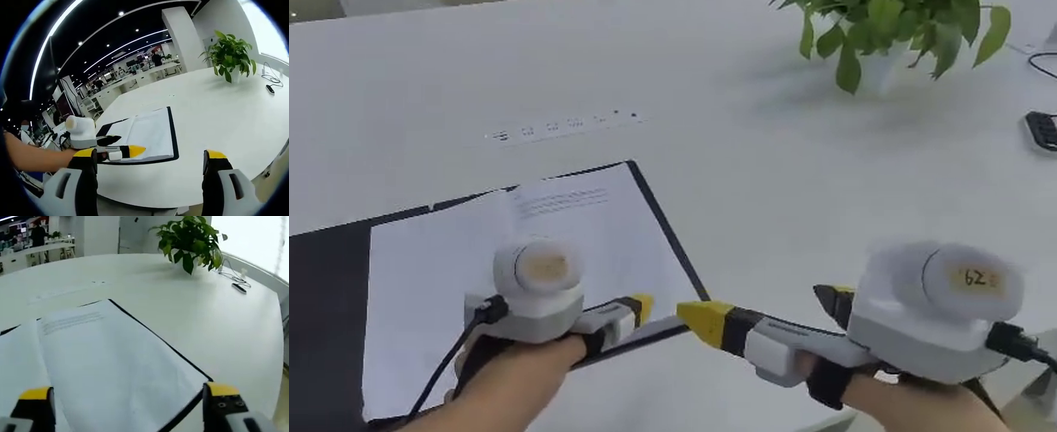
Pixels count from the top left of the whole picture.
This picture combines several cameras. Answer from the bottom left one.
- nearer the camera, the surface at [242, 259] or the open folder located at [113, 376]: the open folder located at [113, 376]
- measured distance the surface at [57, 240] to the surface at [120, 328]: 4949 mm
- range to the surface at [159, 404]: 154 mm
- camera depth of the surface at [120, 328]: 267 mm
- the surface at [153, 339] distance from lens: 252 mm
- viewer distance to the surface at [82, 230]: 2072 mm
